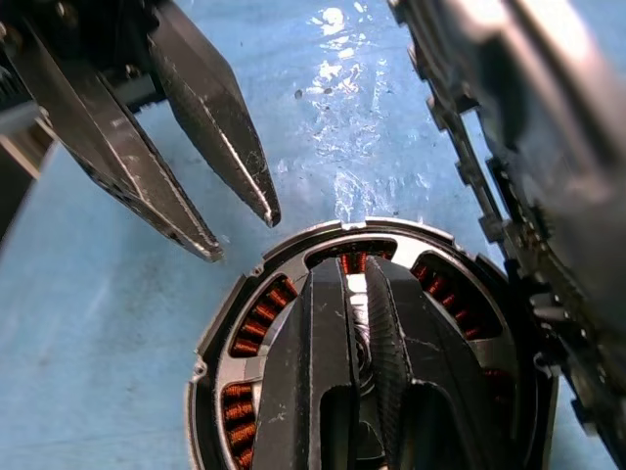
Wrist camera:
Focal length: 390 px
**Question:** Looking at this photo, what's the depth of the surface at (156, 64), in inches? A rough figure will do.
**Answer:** Roughly 4 inches.

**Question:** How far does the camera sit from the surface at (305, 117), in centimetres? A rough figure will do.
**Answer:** Roughly 21 centimetres.

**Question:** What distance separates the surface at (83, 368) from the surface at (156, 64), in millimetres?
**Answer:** Roughly 115 millimetres.

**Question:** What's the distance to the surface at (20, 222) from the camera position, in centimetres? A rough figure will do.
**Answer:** Roughly 20 centimetres.

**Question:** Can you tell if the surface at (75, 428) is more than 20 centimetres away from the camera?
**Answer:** No.

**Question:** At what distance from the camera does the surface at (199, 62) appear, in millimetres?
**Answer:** Roughly 92 millimetres.

